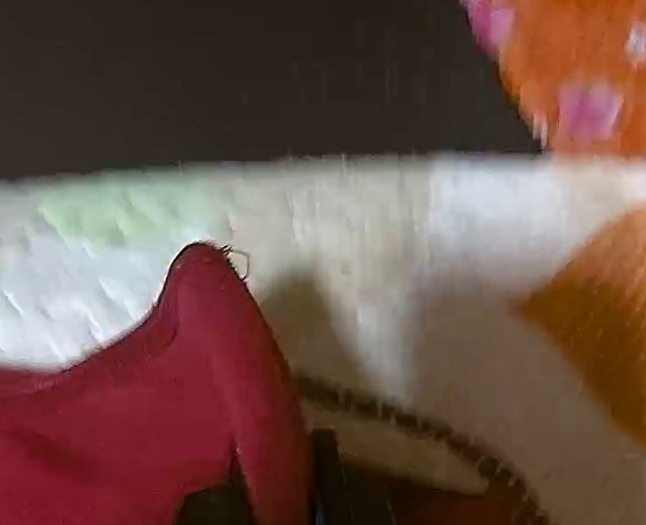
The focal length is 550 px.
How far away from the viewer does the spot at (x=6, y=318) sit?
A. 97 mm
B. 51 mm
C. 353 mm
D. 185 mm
D. 185 mm
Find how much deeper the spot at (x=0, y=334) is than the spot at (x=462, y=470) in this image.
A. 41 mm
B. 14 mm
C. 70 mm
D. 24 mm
A. 41 mm
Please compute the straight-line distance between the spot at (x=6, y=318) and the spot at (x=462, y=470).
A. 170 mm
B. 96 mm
A. 170 mm
